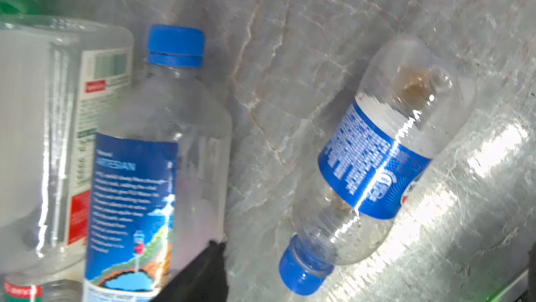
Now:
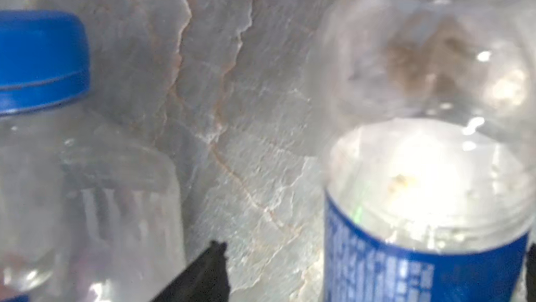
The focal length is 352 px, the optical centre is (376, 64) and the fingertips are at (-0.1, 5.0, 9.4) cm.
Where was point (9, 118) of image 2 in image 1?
[172, 69]
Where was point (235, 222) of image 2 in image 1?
[257, 159]
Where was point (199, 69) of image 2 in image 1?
[251, 66]
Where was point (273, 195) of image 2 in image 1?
[281, 142]
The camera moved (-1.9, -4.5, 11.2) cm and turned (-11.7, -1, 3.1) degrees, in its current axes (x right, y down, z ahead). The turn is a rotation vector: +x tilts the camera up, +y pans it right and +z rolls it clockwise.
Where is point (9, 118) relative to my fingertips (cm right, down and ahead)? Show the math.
Same point in image 1: (172, 69)
Lens distortion: small
Corrected for the turn = (172, 69) rotated by (11.7, 1, -3.1) degrees = (176, 8)
Parallax in x = 176 - 9 = 167 px
Pixels from centre = 176 - 376 = -200 px
Depth = (focal length * move right - pixels from centre * move ahead) / parallax = (352 * (-1.9) - (-200) * 11.2) / 167 = (-668.8 - (-2240)) / 167 = 1571.2 / 167 = 9.4 cm
Right of the camera = (x - centre x) * depth / focal length = (9 - 376) * 9.4 / 352 = -9.8 cm
Down from the camera = (y - centre y) * depth / focal length = (118 - 64) * 9.4 / 352 = 1.4 cm
Offset = (right, down, depth) - fingertips = (-9.8, 1.4, 9.4) - (-0.1, 5.0, 9.4) = (-9.7, -3.6, 0.0) cm
Would closing now pinch that exact spot? no
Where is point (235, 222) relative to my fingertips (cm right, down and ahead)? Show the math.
Same point in image 1: (257, 159)
Lens distortion: small
Corrected for the turn = (257, 159) rotated by (11.7, 1, -3.1) degrees = (271, 90)
Parallax in y = 90 - 222 = -132 px
Pixels from centre = 90 - 64 = 26 px
Depth = (focal length * move down - pixels from centre * move ahead) / parallax = (352 * (-4.5) - 26 * 11.2) / (-132) = (-1584 - 291.2) / (-132) = -1875.2 / (-132) = 14.2 cm
Right of the camera ~ -5.7 cm
Down from the camera ~ 6.0 cm
Offset = (right, down, depth) - fingertips = (-5.7, 6.0, 14.2) - (-0.1, 5.0, 9.4) = (-5.6, 1.0, 4.8) cm
Would closing now pinch that exact spot? no
